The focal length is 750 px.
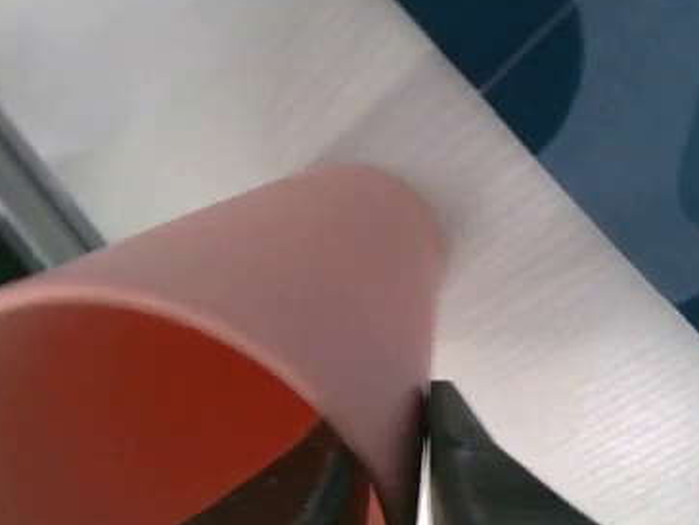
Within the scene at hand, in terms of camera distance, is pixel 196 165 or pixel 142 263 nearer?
pixel 142 263

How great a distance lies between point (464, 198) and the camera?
216 millimetres

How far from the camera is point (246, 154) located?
243 mm

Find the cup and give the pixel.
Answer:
(186, 322)

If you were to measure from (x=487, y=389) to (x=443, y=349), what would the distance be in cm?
1.9

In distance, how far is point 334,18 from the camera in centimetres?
21.7

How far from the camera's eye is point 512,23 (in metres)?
0.195

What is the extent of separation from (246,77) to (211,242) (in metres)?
0.105

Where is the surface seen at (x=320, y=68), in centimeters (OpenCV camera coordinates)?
(-0.8, -5.7, 22.3)

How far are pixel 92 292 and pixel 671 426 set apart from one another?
0.169 metres

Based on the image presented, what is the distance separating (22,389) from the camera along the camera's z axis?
0.490 ft

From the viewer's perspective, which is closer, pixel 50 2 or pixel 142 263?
pixel 142 263

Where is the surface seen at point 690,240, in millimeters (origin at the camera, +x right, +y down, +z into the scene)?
(90, -6, 191)

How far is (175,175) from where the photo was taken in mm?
257

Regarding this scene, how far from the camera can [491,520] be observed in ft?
0.259

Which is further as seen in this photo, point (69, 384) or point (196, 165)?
point (196, 165)

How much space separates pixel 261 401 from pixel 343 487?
10.6cm

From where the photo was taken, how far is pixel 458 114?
21.0cm
